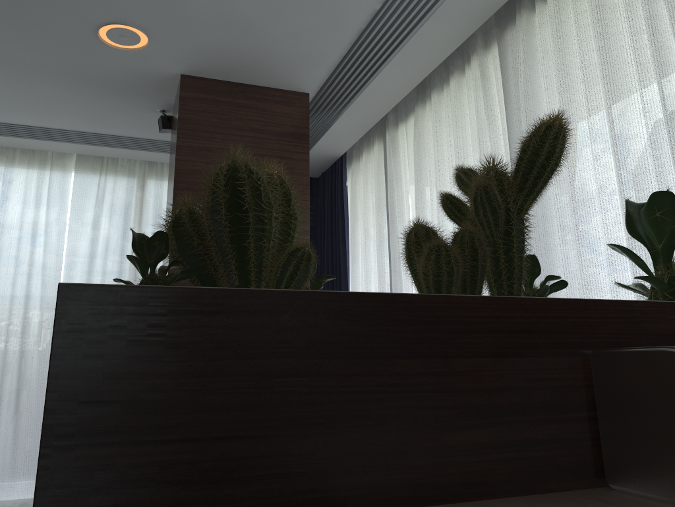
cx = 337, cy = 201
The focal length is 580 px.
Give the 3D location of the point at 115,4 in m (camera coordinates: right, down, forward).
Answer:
(-1.06, -0.93, 2.77)

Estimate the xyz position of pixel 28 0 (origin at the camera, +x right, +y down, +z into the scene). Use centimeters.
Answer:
(-145, -94, 273)

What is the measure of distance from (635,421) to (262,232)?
1.41 ft

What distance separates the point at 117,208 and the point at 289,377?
180 inches

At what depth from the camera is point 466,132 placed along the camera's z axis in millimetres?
3262

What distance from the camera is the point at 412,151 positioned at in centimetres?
383

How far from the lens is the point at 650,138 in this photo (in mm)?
2033

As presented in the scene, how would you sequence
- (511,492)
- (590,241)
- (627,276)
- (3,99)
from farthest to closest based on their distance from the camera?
(3,99) → (590,241) → (627,276) → (511,492)

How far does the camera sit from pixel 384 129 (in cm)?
428

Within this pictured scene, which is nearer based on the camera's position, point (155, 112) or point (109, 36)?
point (109, 36)

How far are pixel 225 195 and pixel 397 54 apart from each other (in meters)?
2.81

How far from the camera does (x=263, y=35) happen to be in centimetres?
304

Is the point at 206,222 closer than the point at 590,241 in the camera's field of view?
Yes

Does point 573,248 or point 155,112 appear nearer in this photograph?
point 573,248

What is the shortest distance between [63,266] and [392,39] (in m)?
3.27

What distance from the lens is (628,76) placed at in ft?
7.22

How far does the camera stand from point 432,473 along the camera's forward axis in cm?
57

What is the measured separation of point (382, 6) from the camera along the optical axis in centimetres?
280

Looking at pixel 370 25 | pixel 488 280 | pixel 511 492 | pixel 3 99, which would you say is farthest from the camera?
pixel 3 99

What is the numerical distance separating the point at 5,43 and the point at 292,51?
1510 mm

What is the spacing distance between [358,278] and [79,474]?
4084 mm

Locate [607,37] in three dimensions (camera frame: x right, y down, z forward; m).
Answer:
(1.04, -0.63, 2.25)

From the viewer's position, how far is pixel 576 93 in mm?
2429
